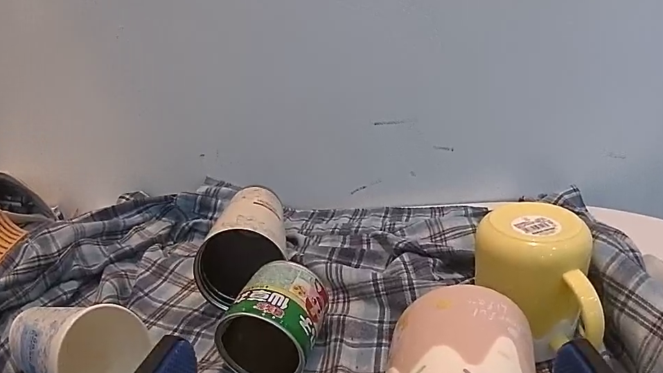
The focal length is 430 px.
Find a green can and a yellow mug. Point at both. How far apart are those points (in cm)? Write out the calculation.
Green can: at (271, 324), depth ≈ 25.8 cm
Yellow mug: at (533, 246), depth ≈ 25.5 cm
Offset in the image plane ≈ 17.2 cm
Depth offset = 25.8 - 25.5 = 0.3 cm
Distance = sqrt(offset in the image plane^2 + depth offset^2) = sqrt(17.2^2 + 0.3^2) = 17.2 cm
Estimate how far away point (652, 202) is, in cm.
54.0
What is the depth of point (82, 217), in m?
0.463
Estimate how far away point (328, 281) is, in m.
0.385
